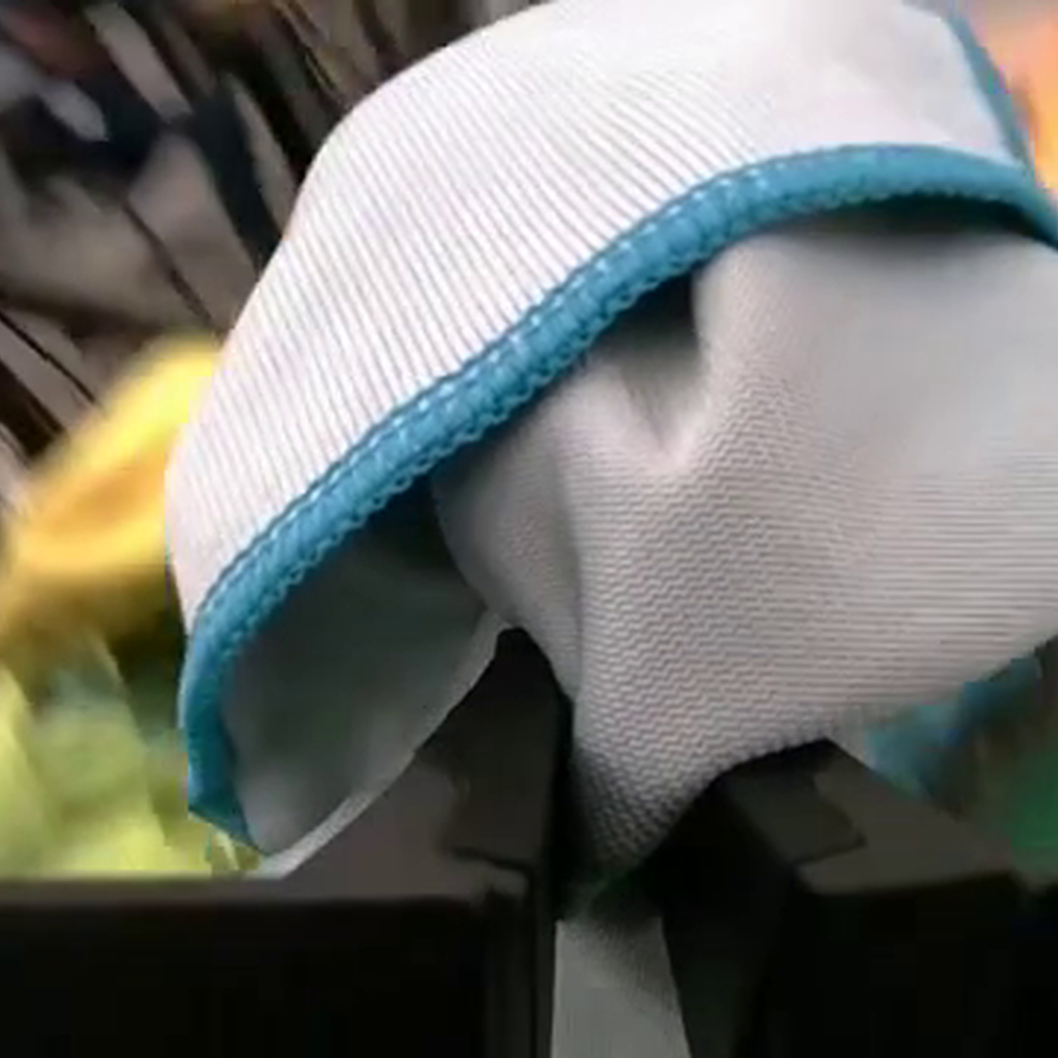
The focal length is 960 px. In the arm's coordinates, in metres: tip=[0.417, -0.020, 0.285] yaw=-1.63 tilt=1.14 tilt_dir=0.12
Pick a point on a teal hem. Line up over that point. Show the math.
Teal hem: at (736, 204)
Where the gripper would land: (579, 686)
Error right in the image ≈ 0.029 m
Error up in the image ≈ 0.014 m
Image right, in the arm's axes = (cos(yaw), sin(yaw)) = (cos(-1.63), sin(-1.63)) = (-0.059, -0.998)
Image up, in the arm's axes = (-sin(yaw), cos(yaw)) = (0.998, -0.059)
Move = error right * image right + error up * image up = 0.029 * (-0.059, -0.998) + 0.014 * (0.998, -0.059) = (0.012, -0.030) m
Target = tip + move = (0.417, -0.020) + (0.012, -0.030) = (0.429, -0.050) m
Distance to move = sqrt(0.012^2 + (-0.030)^2) = 0.032 m
Lined up before moving (within 0.02 m)? 0.032 >= 0.02, so no
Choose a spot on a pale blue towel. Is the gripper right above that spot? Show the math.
Pale blue towel: at (656, 692)
Where the gripper would land: (579, 686)
Error right in the image ≈ 0.013 m
Error up in the image ≈ -0.018 m
Image right, in the arm's axes = (cos(yaw), sin(yaw)) = (cos(-1.63), sin(-1.63)) = (-0.059, -0.998)
Image up, in the arm's axes = (-sin(yaw), cos(yaw)) = (0.998, -0.059)
Move = error right * image right + error up * image up = 0.013 * (-0.059, -0.998) + (-0.018) * (0.998, -0.059) = (-0.019, -0.012) m
Target = tip + move = (0.417, -0.020) + (-0.019, -0.012) = (0.398, -0.032) m
Distance to move = sqrt((-0.019)^2 + (-0.012)^2) = 0.022 m
Lined up (within 0.02 m)? 0.022 >= 0.02, so no
